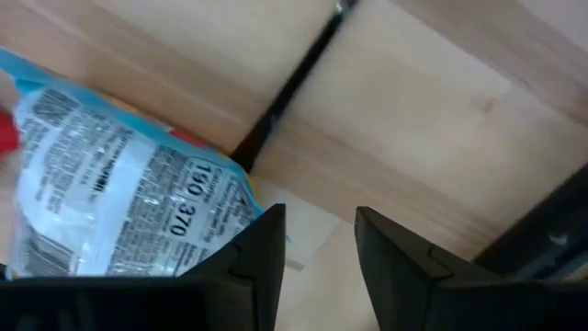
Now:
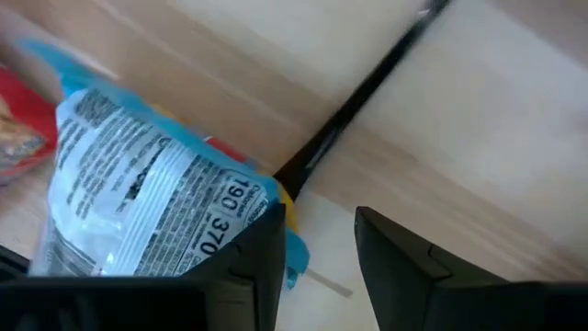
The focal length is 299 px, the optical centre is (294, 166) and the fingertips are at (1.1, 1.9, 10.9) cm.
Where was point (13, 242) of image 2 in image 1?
out of view
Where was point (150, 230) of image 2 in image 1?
[121, 218]
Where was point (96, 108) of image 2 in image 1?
[56, 106]
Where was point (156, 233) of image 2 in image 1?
[128, 221]
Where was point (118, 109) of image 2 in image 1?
[78, 107]
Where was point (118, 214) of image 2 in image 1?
[89, 206]
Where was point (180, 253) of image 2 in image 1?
[152, 236]
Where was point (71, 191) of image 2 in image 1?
[40, 188]
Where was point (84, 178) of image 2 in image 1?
[52, 175]
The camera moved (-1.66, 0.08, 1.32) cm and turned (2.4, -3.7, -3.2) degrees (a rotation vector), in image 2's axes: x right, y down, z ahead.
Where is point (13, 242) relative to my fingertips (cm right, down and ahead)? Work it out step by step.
Same point in image 1: out of view, so can't triangulate
Depth: about 17.6 cm
Right of the camera: about -16.7 cm
Down from the camera: about 4.5 cm
Offset = (right, down, depth) - fingertips = (-16.7, 4.5, 17.6) - (1.1, 1.9, 10.9) = (-17.8, 2.6, 6.7) cm
Would the fingertips close on that exact spot? no
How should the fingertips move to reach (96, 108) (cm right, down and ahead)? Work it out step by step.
Same point in image 1: (56, 106)
Lens distortion: too large to triangulate
Depth: about 10.2 cm
Right of the camera = (x - centre x) * depth / focal length = (96 - 294) * 10.2 / 299 = -6.8 cm
Down from the camera = (y - centre y) * depth / focal length = (108 - 166) * 10.2 / 299 = -2.0 cm
Offset = (right, down, depth) - fingertips = (-6.8, -2.0, 10.2) - (1.1, 1.9, 10.9) = (-7.9, -3.9, -0.7) cm
Would the fingertips close on that exact spot? no
